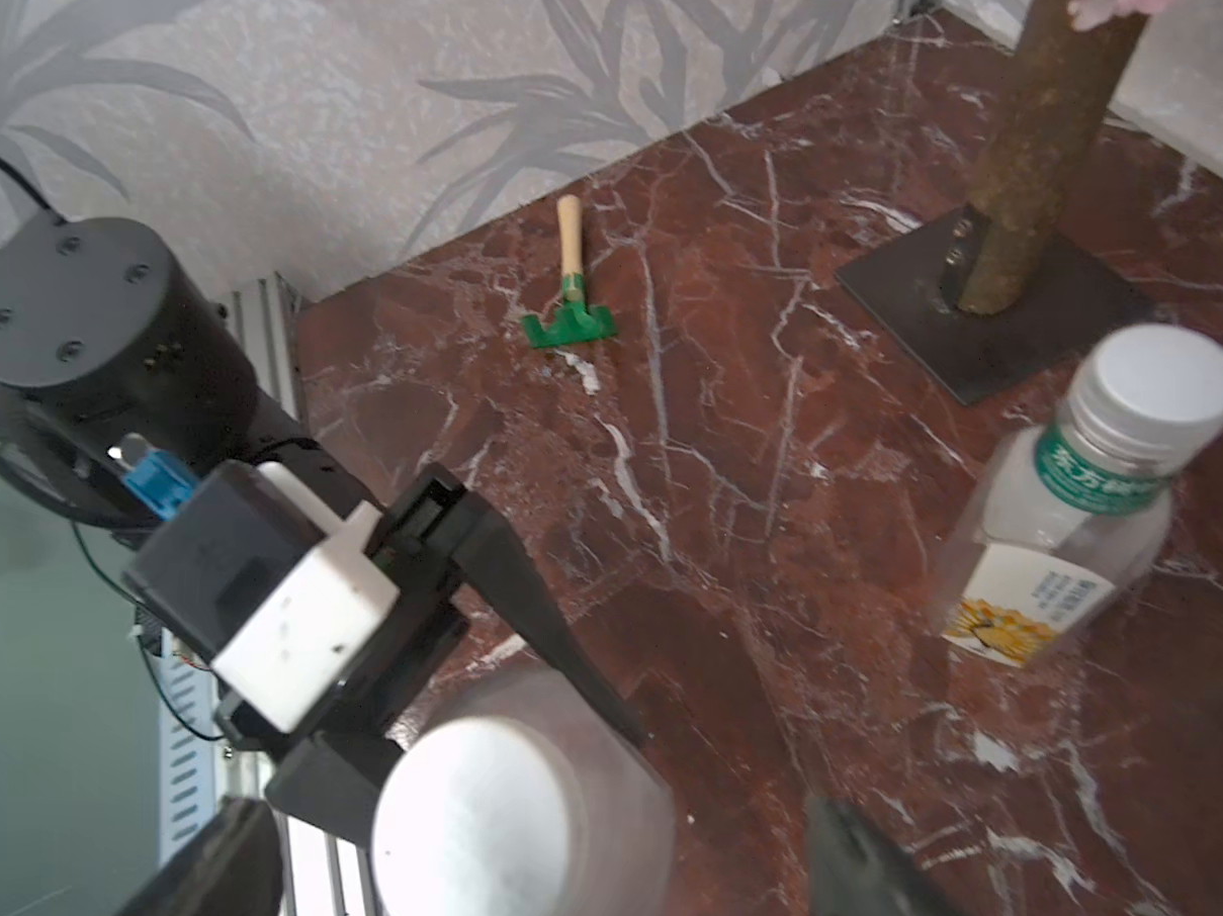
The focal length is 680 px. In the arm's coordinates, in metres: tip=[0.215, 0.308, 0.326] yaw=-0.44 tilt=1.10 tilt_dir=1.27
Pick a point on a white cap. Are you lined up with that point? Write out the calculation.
White cap: at (479, 818)
Where the gripper would land if lowered vertically: (588, 857)
Error right in the picture ≈ -0.019 m
Error up in the picture ≈ 0.005 m
Picture right, in the arm's axes = (cos(yaw), sin(yaw)) = (cos(-0.44), sin(-0.44)) = (0.905, -0.426)
Picture up, in the arm's axes = (-sin(yaw), cos(yaw)) = (0.426, 0.905)
Move = error right × picture right + error up × picture up = -0.019 × (0.905, -0.426) + 0.005 × (0.426, 0.905) = (-0.015, 0.013) m
New position = tip + move = (0.215, 0.308) + (-0.015, 0.013) = (0.200, 0.321) m
Length of the move = √((-0.015)² + 0.013²) = 0.01985 m
Lined up (within 0.02 m)? 0.01985 < 0.02, so yes
